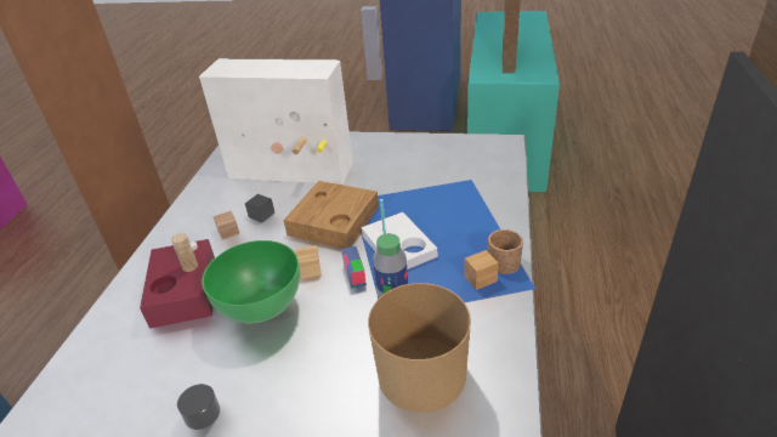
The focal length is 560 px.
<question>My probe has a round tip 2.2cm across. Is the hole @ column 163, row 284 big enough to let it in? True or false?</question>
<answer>True</answer>
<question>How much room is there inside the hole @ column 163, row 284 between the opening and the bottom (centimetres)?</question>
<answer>1.1</answer>
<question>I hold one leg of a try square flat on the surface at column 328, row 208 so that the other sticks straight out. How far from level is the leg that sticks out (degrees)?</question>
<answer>90</answer>
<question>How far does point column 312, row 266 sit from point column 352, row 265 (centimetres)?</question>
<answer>6.1</answer>
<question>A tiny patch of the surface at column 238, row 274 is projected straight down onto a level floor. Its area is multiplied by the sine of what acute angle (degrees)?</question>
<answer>32</answer>
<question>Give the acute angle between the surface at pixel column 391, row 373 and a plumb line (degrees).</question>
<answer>2</answer>
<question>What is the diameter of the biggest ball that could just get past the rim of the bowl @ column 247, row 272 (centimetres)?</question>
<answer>11.8</answer>
